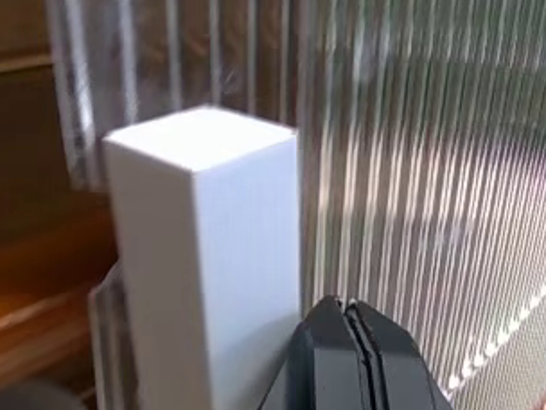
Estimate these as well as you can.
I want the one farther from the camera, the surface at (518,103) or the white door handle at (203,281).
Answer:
surface at (518,103)
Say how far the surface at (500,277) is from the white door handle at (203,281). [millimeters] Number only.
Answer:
140
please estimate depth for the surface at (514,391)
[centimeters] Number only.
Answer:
25.4
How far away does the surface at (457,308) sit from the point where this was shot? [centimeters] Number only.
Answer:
18.5
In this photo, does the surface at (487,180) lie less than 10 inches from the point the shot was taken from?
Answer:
Yep.
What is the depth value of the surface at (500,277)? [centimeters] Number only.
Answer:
20.2
